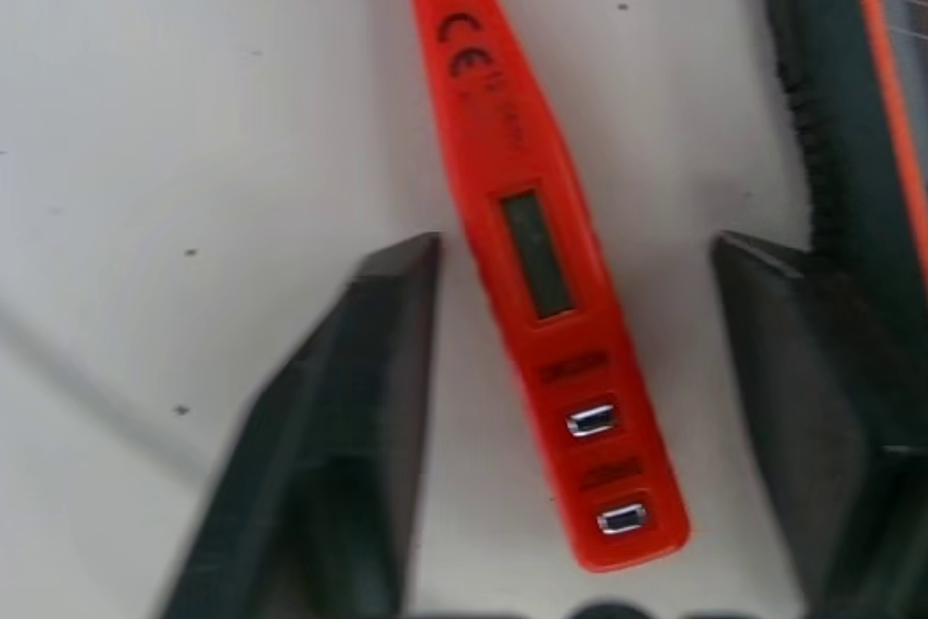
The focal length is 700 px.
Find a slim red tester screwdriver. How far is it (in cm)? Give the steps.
Pixel: (531, 239)
Endpoints: (455, 196), (569, 158)
Span in pixels = √((569 - 455)² + (196 - 158)²) = 120 px
Physical span ≈ 1.5 cm
Distance = focal length · physical span / span in pixels = 700 · 1.5 / 120 = 8.8 cm
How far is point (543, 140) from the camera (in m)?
0.089
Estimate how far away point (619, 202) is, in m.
0.096
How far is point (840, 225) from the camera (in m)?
0.087
